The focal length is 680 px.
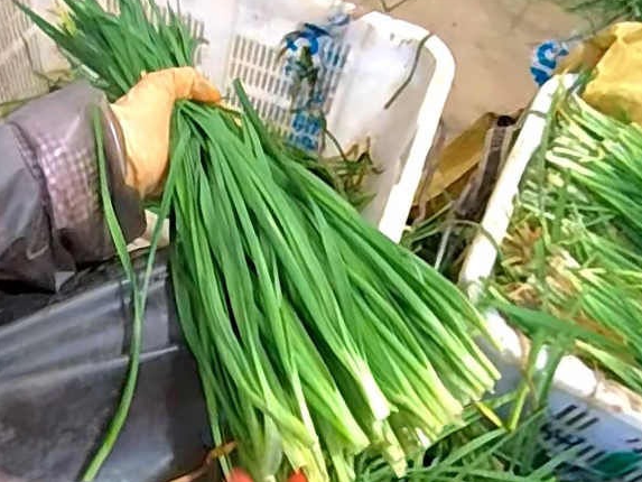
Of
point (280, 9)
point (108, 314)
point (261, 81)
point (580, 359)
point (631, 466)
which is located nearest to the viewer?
point (108, 314)

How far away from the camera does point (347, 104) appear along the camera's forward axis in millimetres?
1054

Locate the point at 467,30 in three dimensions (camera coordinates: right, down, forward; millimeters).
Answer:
(336, -489, 1602)

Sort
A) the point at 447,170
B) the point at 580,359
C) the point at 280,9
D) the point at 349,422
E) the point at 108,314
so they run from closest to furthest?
the point at 349,422, the point at 108,314, the point at 580,359, the point at 280,9, the point at 447,170

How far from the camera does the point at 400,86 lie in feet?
3.290

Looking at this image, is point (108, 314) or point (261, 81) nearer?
point (108, 314)

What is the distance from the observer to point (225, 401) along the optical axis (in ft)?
1.300

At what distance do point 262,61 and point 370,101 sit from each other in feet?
0.587

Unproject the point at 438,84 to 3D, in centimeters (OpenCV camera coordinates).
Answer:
(14.6, -19.8, 86.9)

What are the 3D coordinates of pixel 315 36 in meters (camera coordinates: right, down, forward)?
(-0.009, -0.299, 0.978)

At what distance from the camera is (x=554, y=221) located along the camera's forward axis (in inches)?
30.60

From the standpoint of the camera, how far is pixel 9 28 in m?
0.977

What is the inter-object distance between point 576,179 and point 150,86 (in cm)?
56.0

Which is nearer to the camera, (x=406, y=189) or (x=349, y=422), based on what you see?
(x=349, y=422)

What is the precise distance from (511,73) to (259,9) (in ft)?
2.551

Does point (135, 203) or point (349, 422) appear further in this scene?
point (135, 203)

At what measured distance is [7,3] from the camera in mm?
945

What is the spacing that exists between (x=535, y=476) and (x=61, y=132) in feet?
1.635

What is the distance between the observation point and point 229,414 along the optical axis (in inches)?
15.46

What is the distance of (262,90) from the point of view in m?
1.080

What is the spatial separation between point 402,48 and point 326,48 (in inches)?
4.46

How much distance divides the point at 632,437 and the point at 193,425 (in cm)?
46.7

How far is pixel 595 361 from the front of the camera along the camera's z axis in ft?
2.205
